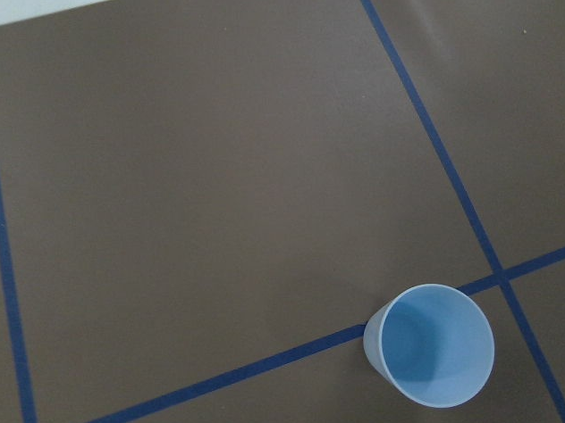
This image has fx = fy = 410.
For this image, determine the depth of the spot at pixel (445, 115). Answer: The camera is 41.8 cm from the spot at pixel (445, 115).
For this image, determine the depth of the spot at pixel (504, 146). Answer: The camera is 41.2 cm from the spot at pixel (504, 146).
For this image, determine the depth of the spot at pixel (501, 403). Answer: The camera is 34.3 cm from the spot at pixel (501, 403).
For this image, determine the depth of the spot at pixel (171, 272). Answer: The camera is 36.0 cm from the spot at pixel (171, 272).
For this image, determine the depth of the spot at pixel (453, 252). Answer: The camera is 37.8 cm from the spot at pixel (453, 252).
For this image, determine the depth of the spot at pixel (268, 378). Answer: The camera is 33.9 cm from the spot at pixel (268, 378).
